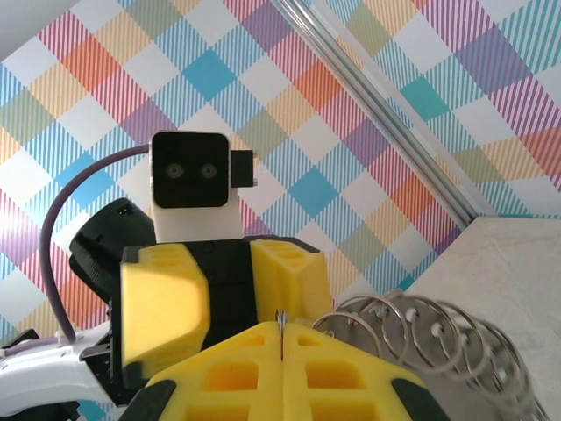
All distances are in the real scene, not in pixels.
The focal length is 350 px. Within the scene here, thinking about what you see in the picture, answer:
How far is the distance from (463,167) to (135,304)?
781 millimetres

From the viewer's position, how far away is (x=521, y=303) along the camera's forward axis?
20.04 inches

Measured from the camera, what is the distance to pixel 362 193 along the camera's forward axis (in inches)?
31.85

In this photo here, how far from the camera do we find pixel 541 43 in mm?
438

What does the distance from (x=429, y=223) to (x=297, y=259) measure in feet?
2.581

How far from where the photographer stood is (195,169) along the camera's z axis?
189mm

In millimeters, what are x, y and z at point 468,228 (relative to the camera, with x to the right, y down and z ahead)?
(434, 38, 773)

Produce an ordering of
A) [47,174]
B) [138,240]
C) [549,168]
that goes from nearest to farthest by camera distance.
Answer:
1. [138,240]
2. [549,168]
3. [47,174]

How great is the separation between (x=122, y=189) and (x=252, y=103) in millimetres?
339

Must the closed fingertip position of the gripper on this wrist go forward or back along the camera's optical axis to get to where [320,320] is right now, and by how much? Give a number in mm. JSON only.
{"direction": "forward", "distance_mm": 31}

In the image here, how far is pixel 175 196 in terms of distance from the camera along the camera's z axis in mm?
188

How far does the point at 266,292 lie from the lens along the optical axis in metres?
0.156

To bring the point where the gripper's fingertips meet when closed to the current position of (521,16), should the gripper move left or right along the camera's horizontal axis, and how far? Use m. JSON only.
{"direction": "right", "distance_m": 0.310}

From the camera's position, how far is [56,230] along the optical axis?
0.711m

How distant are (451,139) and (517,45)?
0.255 m

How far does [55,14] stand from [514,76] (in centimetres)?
87.4

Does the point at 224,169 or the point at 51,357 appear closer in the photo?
the point at 224,169

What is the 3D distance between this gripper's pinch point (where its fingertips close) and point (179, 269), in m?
0.046

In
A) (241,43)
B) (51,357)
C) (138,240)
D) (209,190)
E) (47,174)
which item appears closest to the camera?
(209,190)

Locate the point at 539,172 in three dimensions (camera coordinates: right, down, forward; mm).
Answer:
(451, -67, 584)

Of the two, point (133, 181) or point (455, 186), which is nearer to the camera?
point (133, 181)

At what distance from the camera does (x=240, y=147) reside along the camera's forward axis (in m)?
0.768

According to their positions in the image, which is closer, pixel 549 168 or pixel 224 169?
pixel 224 169

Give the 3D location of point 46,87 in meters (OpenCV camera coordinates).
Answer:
(-0.479, -0.258, 0.709)

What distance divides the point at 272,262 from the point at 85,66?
77.5 cm

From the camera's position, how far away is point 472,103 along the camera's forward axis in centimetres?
59.2

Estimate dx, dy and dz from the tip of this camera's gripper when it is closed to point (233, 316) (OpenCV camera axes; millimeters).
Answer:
(-24, 20, 89)
